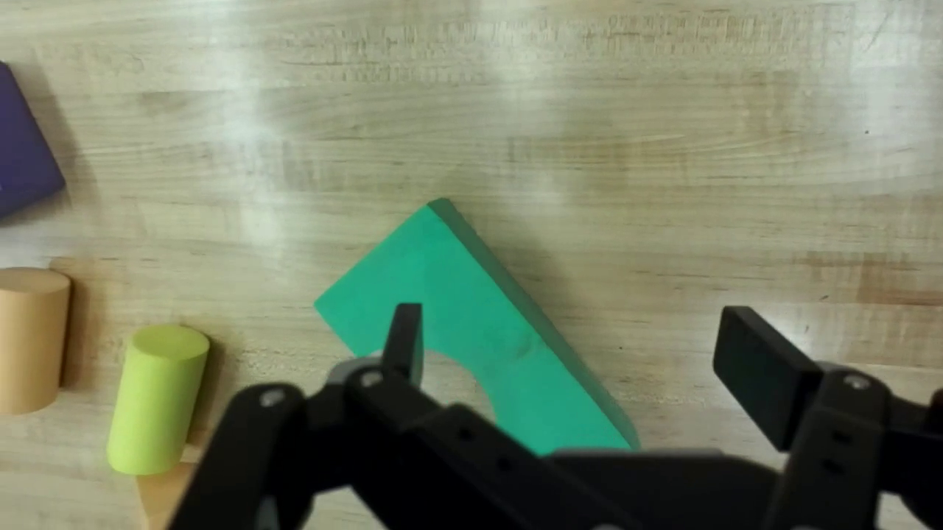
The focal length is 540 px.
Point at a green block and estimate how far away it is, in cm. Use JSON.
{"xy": [472, 295], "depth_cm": 24.3}
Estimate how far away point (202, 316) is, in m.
0.316
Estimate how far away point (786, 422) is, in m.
0.127
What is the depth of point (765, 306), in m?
0.257
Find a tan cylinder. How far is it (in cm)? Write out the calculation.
Location: (29, 341)
Edges: (36, 268), (36, 410)
Span in the image = 410 - 268 = 142 px
Actual span ~ 8.4 cm
Distance from the camera = focal length * actual span / span in the image = 540 * 8.4 / 142 = 31.9 cm
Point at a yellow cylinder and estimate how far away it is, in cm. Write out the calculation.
Location: (159, 401)
Edges: (142, 475), (172, 324)
Span in the image = sqrt((172 - 142)**2 + (475 - 324)**2) = 154 px
Actual span ~ 8.5 cm
Distance from the camera = focal length * actual span / span in the image = 540 * 8.5 / 154 = 29.8 cm
